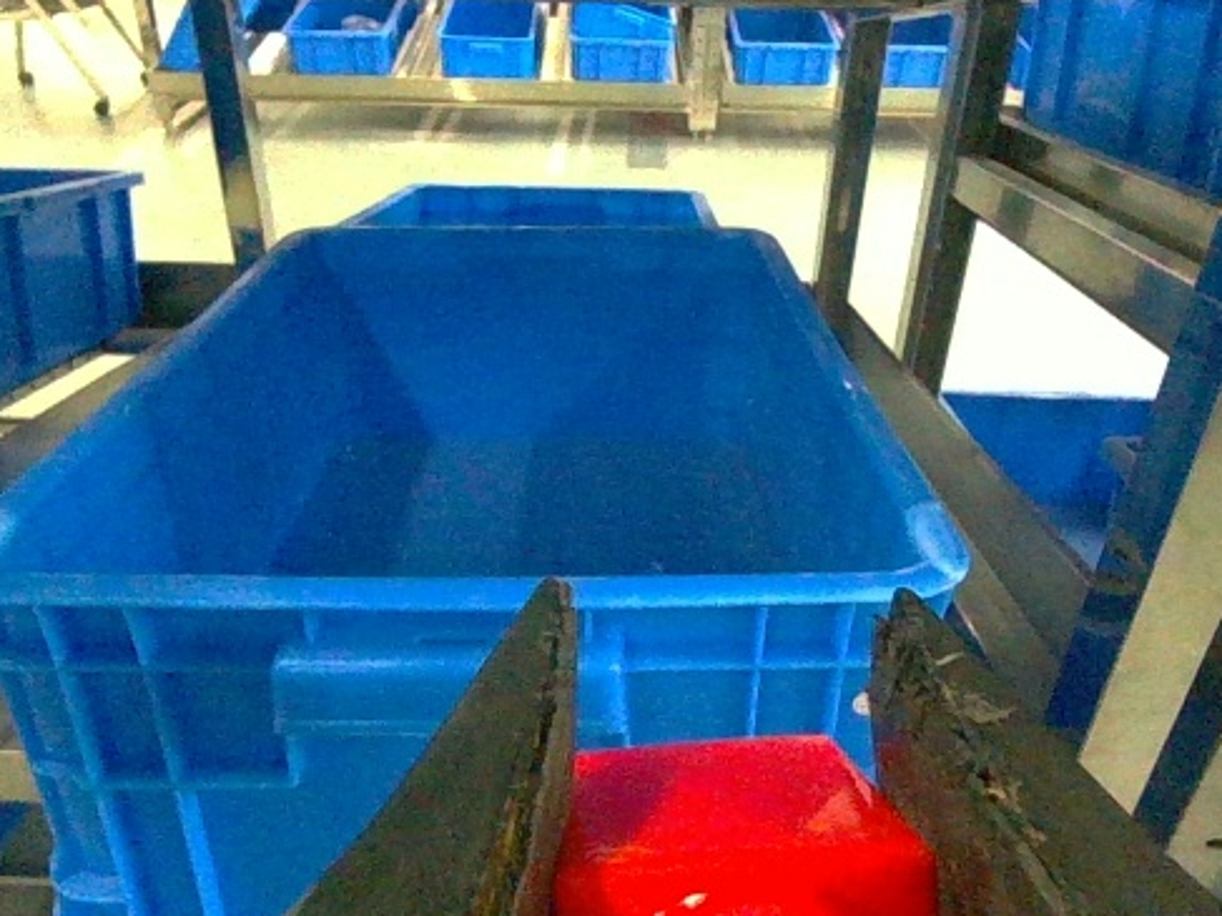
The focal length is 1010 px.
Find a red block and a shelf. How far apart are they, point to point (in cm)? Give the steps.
Red block: at (743, 864), depth ≈ 8.0 cm
Shelf: at (1218, 505), depth ≈ 38.8 cm
Offset across the image ≈ 22.3 cm
Depth offset = 38.8 - 8.0 = 30.8 cm
Total distance = √(offset across the image² + depth offset²) = √(22.3² + 30.8²) = 38.0 cm
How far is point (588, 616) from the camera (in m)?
0.301
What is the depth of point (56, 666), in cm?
30.4
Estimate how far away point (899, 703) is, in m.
0.085
